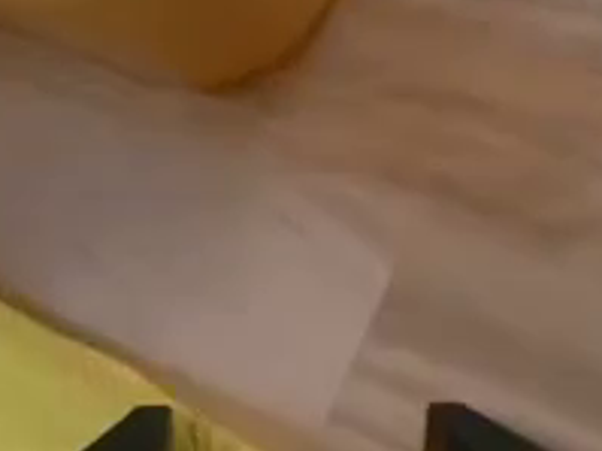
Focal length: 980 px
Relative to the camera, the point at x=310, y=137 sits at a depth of 0.137 metres.
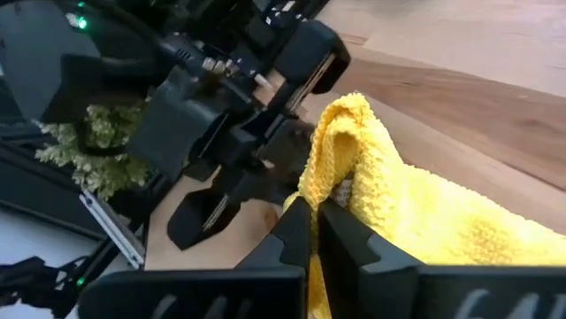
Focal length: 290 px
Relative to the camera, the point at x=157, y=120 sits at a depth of 0.157 metres.
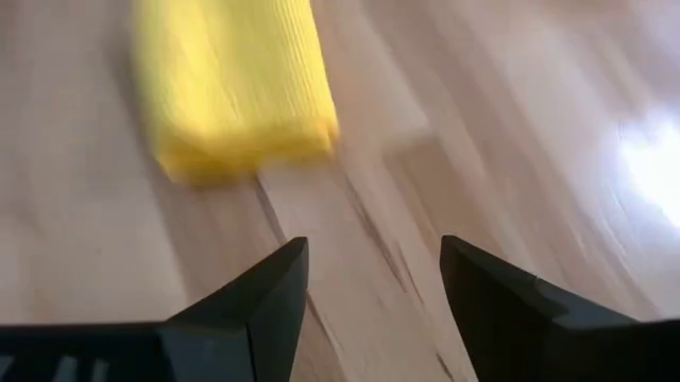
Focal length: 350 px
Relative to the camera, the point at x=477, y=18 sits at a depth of 0.200 metres.
